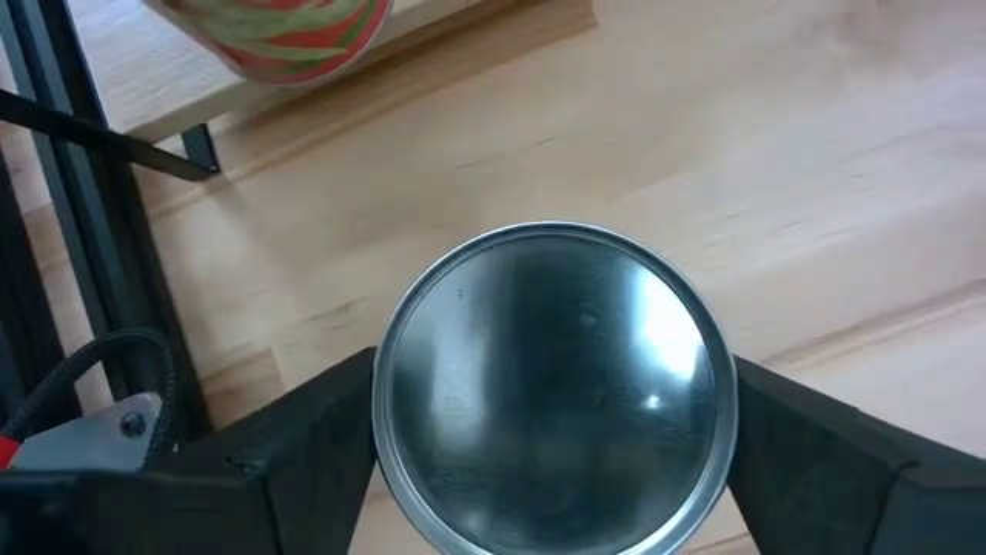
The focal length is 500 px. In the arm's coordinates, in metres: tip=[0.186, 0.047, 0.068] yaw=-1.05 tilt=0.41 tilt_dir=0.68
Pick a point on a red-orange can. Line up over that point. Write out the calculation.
Red-orange can: at (285, 40)
Going straight down, the gripper lands at: (543, 369)
Gap right in the picture ≈ -0.069 m
Gap up in the picture ≈ 0.087 m
Picture right, in the arm's axes = (cos(yaw), sin(yaw)) = (cos(-1.05), sin(-1.05)) = (0.498, -0.867)
Picture up, in the arm's axes = (-sin(yaw), cos(yaw)) = (0.867, 0.498)
Move = gap right × picture right + gap up × picture up = -0.069 × (0.498, -0.867) + 0.087 × (0.867, 0.498) = (0.041, 0.103) m
Goal = tip + move = (0.186, 0.047) + (0.041, 0.103) = (0.227, 0.150) m
Distance to move = √(0.041² + 0.103²) = 0.111 m
Lined up before moving (within 0.02 m)? 0.111 ≥ 0.02, so no
